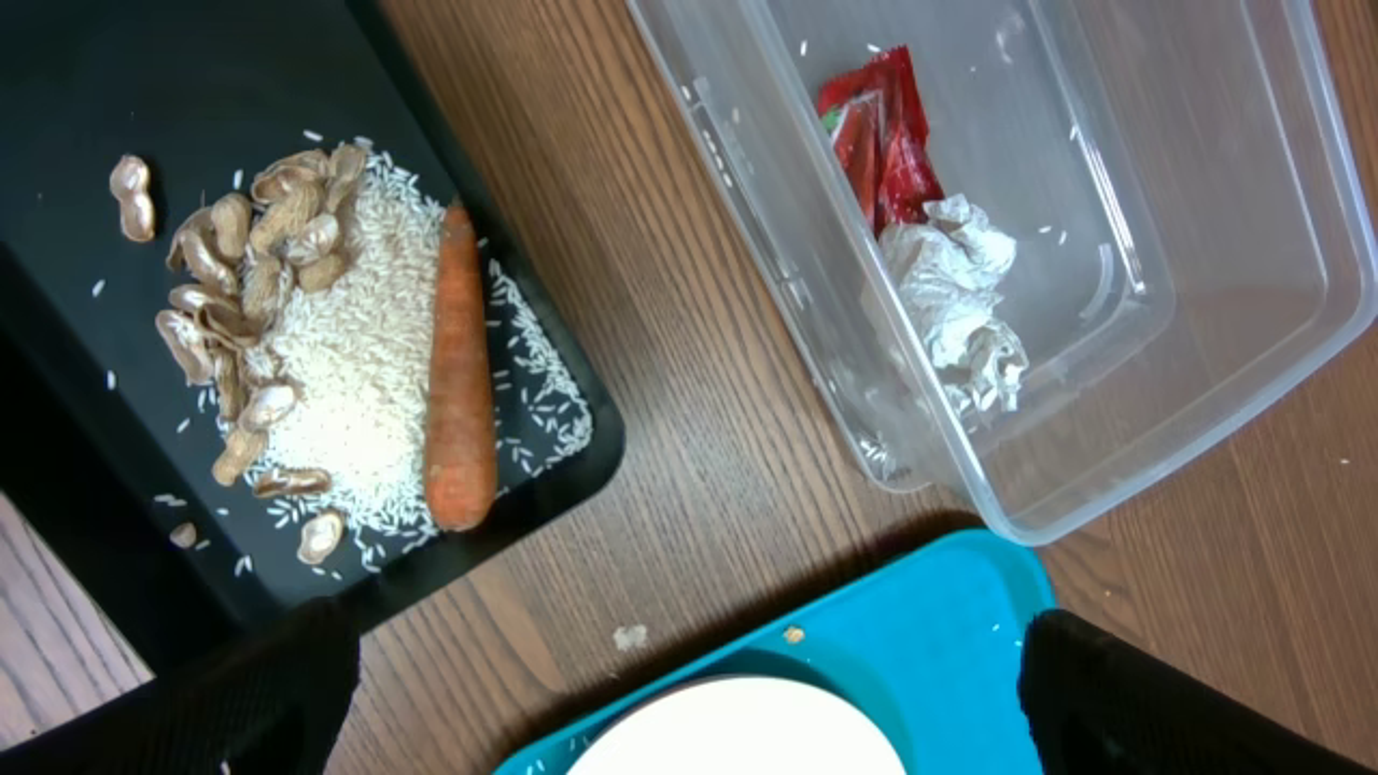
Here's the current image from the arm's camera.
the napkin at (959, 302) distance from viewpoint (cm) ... 26
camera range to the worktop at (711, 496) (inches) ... 13
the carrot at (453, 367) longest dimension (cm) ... 13
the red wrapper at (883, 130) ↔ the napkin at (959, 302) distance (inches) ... 3
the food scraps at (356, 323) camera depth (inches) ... 11
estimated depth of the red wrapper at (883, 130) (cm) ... 29
